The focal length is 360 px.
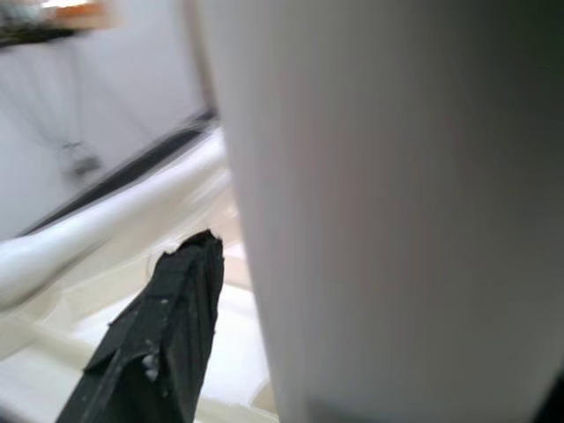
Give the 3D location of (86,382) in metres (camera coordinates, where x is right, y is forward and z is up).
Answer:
(-0.034, 0.061, -0.030)

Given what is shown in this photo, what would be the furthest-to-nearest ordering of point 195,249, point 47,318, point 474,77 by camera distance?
point 47,318, point 195,249, point 474,77

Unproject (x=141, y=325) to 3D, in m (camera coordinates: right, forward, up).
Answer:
(-0.026, 0.066, -0.022)

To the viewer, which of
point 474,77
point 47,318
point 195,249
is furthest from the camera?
point 47,318

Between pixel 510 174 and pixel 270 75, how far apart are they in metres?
0.033

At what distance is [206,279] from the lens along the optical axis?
3.42 inches

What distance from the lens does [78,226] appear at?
0.917ft

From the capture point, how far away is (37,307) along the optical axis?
243 mm

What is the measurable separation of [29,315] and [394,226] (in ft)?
0.898

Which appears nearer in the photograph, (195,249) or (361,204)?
(361,204)

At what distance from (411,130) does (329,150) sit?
0.011 metres

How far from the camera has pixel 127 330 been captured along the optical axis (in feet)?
0.217

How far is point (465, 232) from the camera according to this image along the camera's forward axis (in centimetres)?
4.5

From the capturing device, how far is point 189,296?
0.245ft

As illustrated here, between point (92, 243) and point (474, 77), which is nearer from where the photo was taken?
point (474, 77)

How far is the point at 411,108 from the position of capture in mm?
41

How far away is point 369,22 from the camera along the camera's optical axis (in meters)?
0.040

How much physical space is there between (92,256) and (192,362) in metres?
0.256

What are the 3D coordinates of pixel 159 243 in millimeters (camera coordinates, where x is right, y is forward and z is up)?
(-110, 320, -32)

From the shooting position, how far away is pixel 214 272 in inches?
3.71

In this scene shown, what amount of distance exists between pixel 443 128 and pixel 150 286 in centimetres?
6.4
